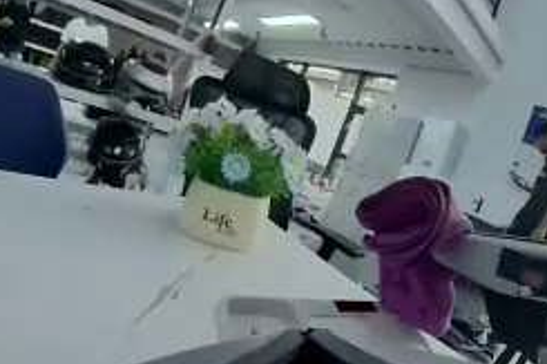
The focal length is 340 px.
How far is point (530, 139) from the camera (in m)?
3.272
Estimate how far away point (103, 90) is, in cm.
162.1
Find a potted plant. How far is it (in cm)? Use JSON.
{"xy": [244, 161], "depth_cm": 40.0}
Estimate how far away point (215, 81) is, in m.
1.120
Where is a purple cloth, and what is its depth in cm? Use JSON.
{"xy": [411, 217], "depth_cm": 23.7}
